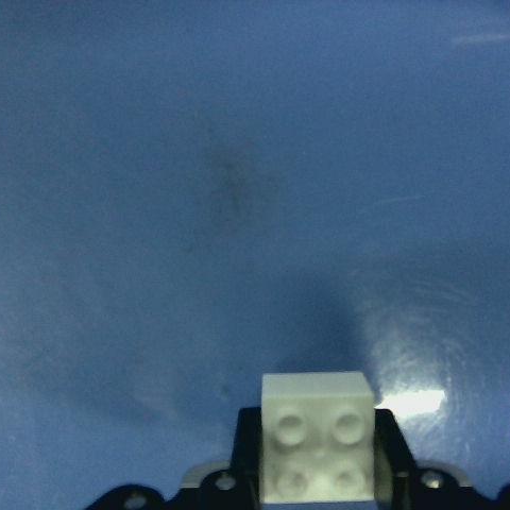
Figure out the three-component gripper-frame offset to the block. Answer in cm. Left: 0 centimetres, up: 2 centimetres, back: 2 centimetres.
